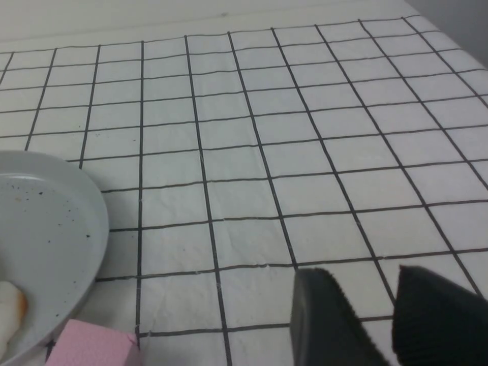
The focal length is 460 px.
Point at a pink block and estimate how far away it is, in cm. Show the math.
Position in the image: (92, 345)
Edge pixels: (56, 342), (135, 342)
Span in pixels = 135 − 56 = 79 px
Actual span ≈ 3.7 cm
Distance from the camera = focal length × actual span / span in pixels = 460 × 3.7 / 79 = 21.5 cm
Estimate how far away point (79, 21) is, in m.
0.52
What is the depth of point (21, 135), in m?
0.40
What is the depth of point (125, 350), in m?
0.21
